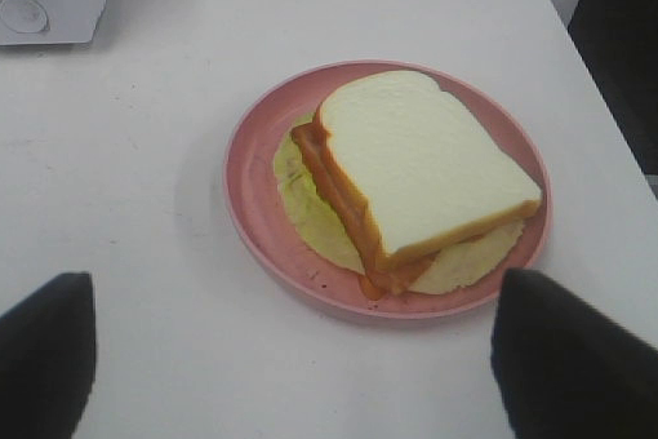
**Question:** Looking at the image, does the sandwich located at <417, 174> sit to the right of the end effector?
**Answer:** Yes.

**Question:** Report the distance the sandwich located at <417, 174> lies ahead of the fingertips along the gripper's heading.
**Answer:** 0.253 metres.

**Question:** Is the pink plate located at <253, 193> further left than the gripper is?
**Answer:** Yes.

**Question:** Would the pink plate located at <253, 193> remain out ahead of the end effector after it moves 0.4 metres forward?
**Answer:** No.

